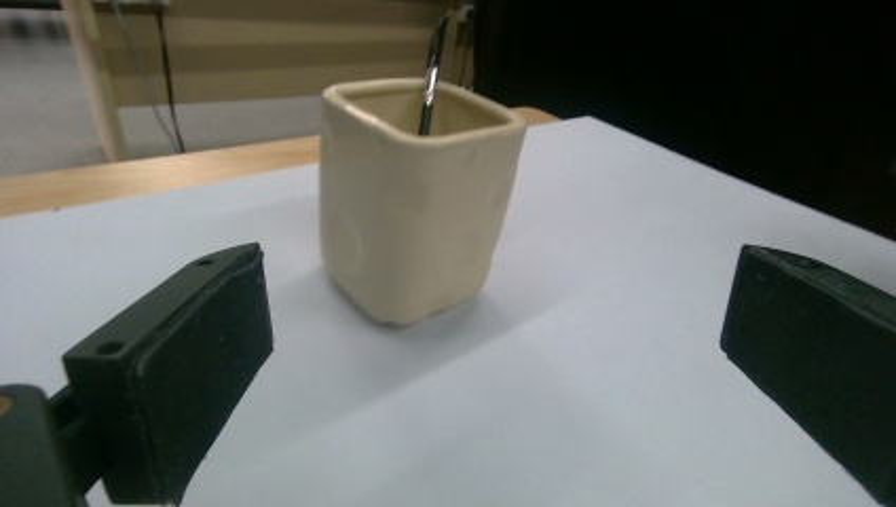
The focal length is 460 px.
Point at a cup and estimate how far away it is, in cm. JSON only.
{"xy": [413, 197], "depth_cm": 19.6}
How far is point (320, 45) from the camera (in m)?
1.50
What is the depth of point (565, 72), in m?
1.35
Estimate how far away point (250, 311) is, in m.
0.08
